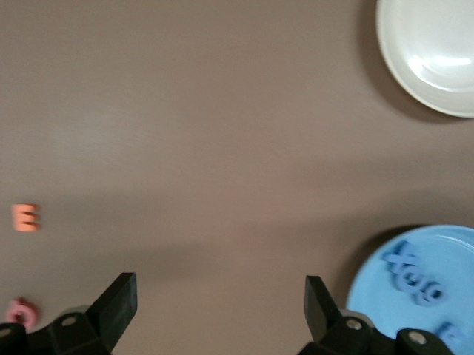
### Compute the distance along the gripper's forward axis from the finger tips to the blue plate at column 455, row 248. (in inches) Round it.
6 in

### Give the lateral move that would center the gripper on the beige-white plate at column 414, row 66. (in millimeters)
Right 194 mm

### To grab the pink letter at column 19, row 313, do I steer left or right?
Left

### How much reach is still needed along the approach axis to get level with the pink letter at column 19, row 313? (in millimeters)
171 mm

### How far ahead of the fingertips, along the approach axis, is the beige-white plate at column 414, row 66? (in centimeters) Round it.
15 cm

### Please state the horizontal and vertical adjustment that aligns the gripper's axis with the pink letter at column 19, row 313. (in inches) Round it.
Left 10 in and down 4 in

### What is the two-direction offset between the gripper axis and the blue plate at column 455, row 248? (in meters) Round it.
Right 0.25 m and down 0.03 m

